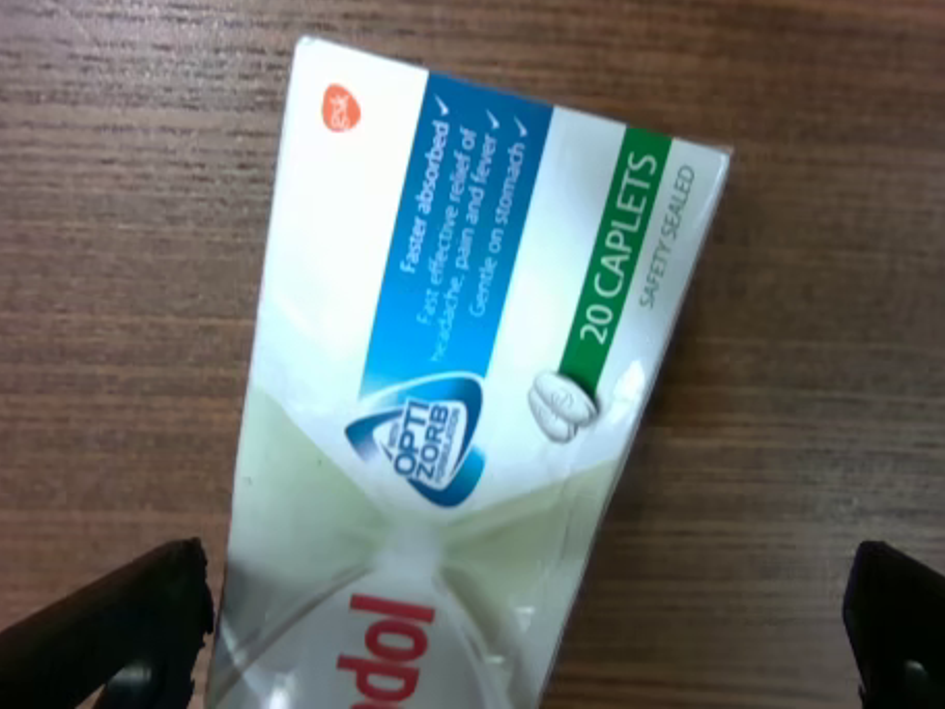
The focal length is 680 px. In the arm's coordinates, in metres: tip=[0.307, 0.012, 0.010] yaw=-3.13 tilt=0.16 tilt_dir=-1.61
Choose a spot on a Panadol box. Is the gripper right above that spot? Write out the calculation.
Panadol box: at (492, 218)
Where the gripper would land: (526, 575)
Gap right in the picture ~ -0.004 m
Gap up in the picture ~ 0.051 m
Picture right, in the arm's axes = (cos(yaw), sin(yaw)) = (cos(-3.13), sin(-3.13)) = (-1.000, -0.012)
Picture up, in the arm's axes = (-sin(yaw), cos(yaw)) = (0.012, -1.000)
Move = gap right * picture right + gap up * picture up = -0.004 * (-1.000, -0.012) + 0.051 * (0.012, -1.000) = (0.005, -0.051) m
Target = tip + move = (0.307, 0.012) + (0.005, -0.051) = (0.312, -0.039) m
Length of the move = sqrt(0.005**2 + (-0.051)**2) = 0.051 m
Lined up (within 0.02 m)? 0.051 >= 0.02, so no
